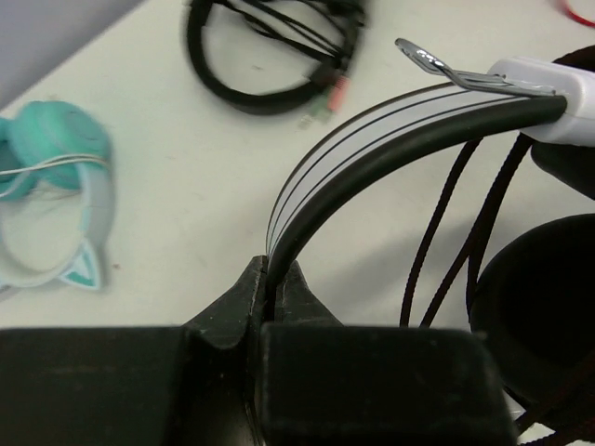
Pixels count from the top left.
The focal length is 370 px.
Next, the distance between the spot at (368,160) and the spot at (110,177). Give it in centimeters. ~36.1 centimeters
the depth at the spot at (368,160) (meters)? ~0.089 meters
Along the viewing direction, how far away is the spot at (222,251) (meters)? ~0.334 meters
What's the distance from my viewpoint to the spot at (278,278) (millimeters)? ~112 millimeters
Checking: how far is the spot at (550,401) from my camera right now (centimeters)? ~14.2 centimeters
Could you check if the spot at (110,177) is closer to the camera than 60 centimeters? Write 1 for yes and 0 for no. 1
